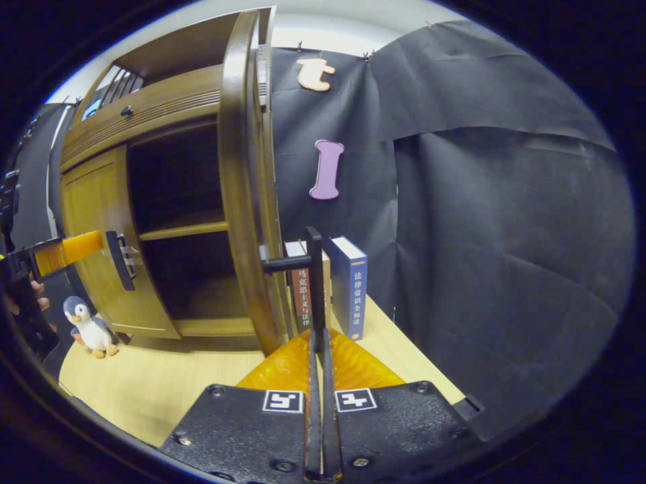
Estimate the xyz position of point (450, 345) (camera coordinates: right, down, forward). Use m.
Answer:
(0.514, 0.458, 0.654)

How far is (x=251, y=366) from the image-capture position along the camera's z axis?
44.9cm

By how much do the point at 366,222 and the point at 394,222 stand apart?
0.154m

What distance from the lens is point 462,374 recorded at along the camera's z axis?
0.558m

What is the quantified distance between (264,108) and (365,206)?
844 millimetres

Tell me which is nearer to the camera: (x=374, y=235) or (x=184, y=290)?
(x=184, y=290)

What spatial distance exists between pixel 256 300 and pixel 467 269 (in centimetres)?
70.2

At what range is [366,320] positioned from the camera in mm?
612

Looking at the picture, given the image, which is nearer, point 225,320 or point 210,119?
point 210,119

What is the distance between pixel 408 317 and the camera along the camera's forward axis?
1.029 metres

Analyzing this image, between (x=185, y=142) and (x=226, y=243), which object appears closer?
(x=185, y=142)

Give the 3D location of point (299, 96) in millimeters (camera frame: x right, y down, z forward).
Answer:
(-106, -815, 828)

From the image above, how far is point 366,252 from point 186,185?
0.928 metres

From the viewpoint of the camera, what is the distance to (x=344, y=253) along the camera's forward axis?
0.462 meters

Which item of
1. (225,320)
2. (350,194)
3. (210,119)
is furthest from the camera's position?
(350,194)

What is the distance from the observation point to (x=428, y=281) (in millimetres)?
864

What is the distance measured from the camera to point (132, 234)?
300 millimetres

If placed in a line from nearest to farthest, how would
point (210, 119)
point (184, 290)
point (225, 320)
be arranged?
point (210, 119)
point (225, 320)
point (184, 290)

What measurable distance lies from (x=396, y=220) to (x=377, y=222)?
0.335ft

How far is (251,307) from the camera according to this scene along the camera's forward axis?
132mm

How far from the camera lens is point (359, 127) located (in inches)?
37.44

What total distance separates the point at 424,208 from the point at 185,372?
3.483ft

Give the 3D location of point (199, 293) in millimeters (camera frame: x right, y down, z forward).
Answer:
(-417, 197, 624)
